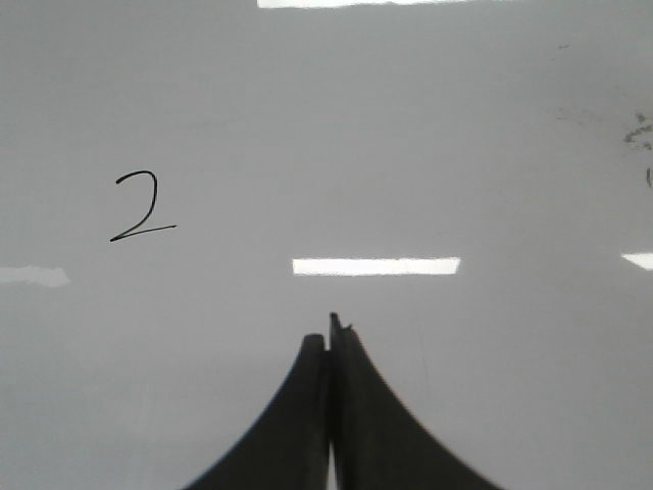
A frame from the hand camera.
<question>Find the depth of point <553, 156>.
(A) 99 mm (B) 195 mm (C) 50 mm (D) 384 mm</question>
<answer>(D) 384 mm</answer>
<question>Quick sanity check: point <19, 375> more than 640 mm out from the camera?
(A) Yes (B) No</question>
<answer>(B) No</answer>
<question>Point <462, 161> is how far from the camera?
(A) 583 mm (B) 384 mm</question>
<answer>(B) 384 mm</answer>
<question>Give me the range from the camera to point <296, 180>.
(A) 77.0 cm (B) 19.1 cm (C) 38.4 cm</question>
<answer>(C) 38.4 cm</answer>
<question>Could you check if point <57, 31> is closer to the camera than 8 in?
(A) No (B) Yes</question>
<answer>(A) No</answer>
